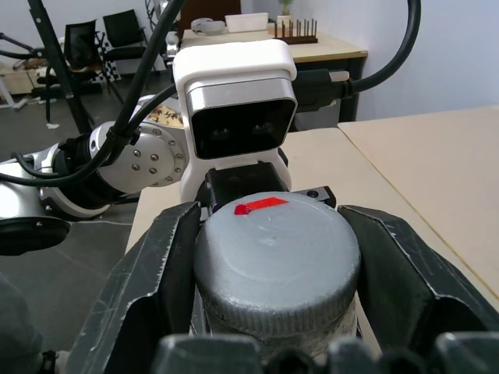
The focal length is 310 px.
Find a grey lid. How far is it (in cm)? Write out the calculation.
Position in the image: (277, 253)
Opposite edges: (194, 264), (359, 264)
Size in the image = 359 - 194 = 165 px
Actual size: about 4.3 cm
Distance from the camera = focal length * actual size / size in the image = 310 * 4.3 / 165 = 8.1 cm
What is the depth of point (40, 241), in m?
0.251
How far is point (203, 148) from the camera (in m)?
0.138
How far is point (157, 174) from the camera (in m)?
0.229
